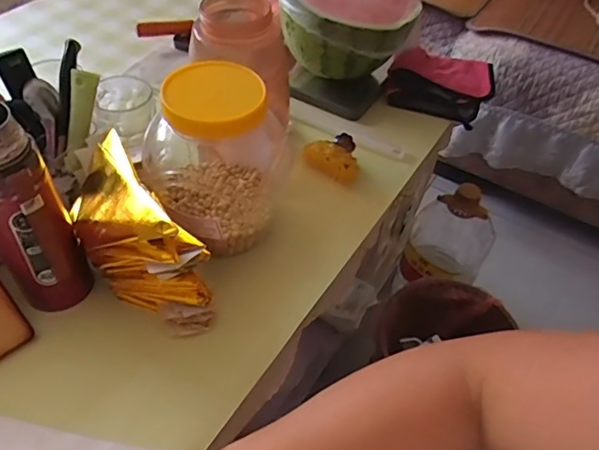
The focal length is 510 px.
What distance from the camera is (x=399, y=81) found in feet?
2.511

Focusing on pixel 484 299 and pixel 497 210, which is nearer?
pixel 484 299

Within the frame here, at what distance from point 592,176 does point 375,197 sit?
726 mm

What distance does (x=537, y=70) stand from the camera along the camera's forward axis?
1054mm

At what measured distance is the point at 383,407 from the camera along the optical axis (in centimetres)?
36.7

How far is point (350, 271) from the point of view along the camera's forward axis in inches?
24.54

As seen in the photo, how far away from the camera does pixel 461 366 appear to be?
1.195ft

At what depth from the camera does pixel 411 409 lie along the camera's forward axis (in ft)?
1.190

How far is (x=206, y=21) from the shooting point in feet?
1.788

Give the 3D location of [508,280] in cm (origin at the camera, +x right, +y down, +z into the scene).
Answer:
(55.2, 14.6, 134.1)

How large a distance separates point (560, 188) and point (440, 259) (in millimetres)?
339

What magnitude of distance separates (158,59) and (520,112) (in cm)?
75.9

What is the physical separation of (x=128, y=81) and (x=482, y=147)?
860 millimetres

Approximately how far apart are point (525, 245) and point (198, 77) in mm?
1077

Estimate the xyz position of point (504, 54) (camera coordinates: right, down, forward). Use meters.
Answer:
(0.428, -0.356, 1.073)

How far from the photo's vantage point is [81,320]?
0.524 meters

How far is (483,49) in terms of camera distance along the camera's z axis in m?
1.125

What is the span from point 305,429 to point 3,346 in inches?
12.08

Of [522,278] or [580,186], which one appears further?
[522,278]

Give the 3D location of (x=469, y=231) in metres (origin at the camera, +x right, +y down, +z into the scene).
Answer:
(0.336, 0.013, 1.004)

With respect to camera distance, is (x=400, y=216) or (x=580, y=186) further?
(x=580, y=186)

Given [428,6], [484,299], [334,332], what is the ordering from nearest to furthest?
[484,299] → [334,332] → [428,6]

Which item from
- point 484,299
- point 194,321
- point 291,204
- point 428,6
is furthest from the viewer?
point 428,6
